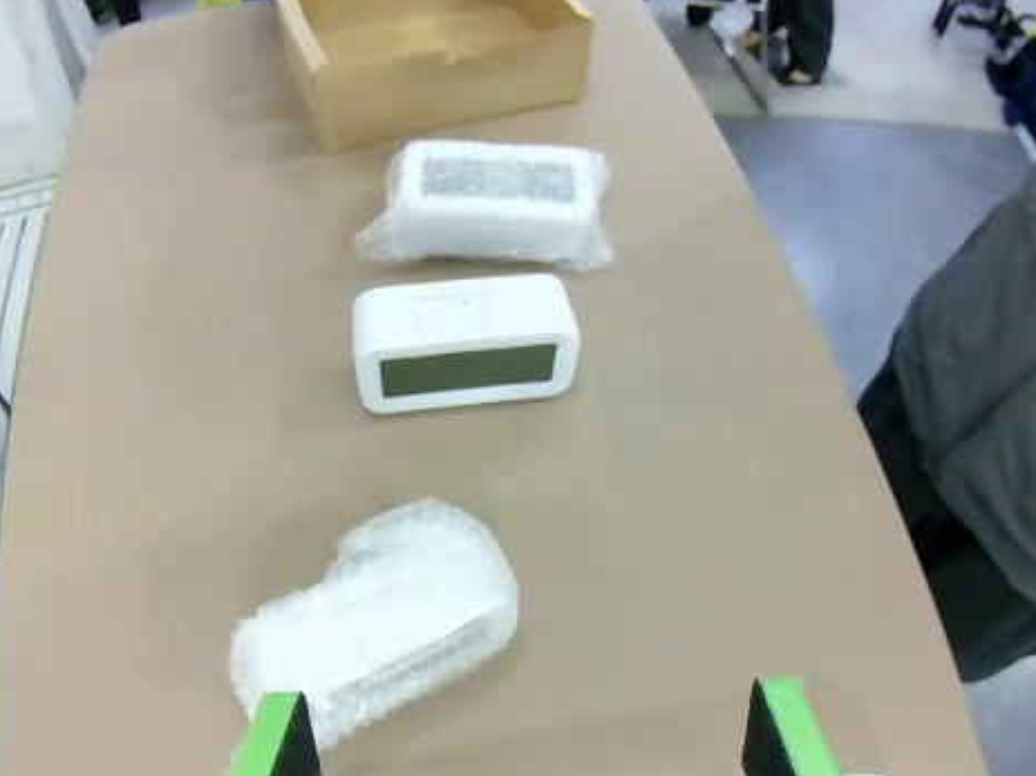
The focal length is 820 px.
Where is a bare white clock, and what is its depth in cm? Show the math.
Position in the image: (466, 345)
Opposite edges: (355, 354), (577, 331)
Apparent span = √((577 - 355)² + (354 - 331)²) = 223 px
True span ≈ 13.2 cm
Depth = focal length · true span / apparent span = 820 · 13.2 / 223 = 48.5 cm
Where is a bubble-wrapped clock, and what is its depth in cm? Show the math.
Position in the image: (484, 200)
Opposite edges: (386, 200), (601, 205)
Apparent span = √((601 - 386)² + (205 - 200)²) = 215 px
True span ≈ 15.1 cm
Depth = focal length · true span / apparent span = 820 · 15.1 / 215 = 57.6 cm
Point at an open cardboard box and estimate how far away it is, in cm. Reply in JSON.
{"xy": [424, 30], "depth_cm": 73.1}
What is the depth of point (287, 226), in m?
0.595
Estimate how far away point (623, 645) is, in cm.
46.3
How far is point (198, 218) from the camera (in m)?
0.595
